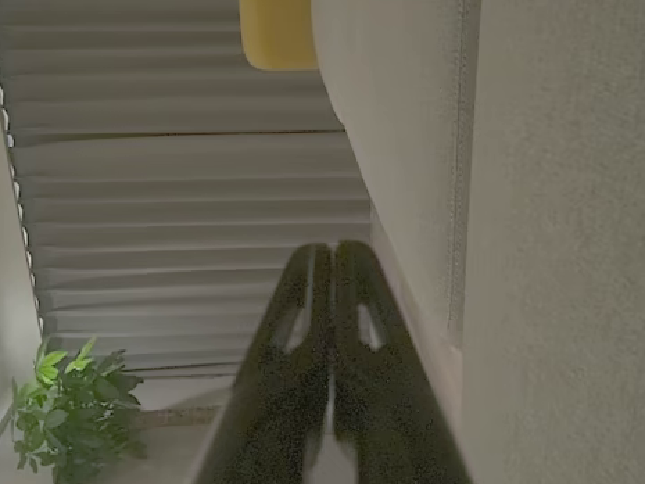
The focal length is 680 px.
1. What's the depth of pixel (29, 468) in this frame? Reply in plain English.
The estimated depth of pixel (29, 468) from the camera is 369cm.
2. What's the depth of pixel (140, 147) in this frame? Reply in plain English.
The estimated depth of pixel (140, 147) from the camera is 394cm.
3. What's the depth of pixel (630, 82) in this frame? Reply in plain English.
The estimated depth of pixel (630, 82) from the camera is 22cm.
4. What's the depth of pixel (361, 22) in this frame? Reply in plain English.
The estimated depth of pixel (361, 22) from the camera is 103cm.
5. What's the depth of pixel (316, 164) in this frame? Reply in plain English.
The estimated depth of pixel (316, 164) from the camera is 405cm.
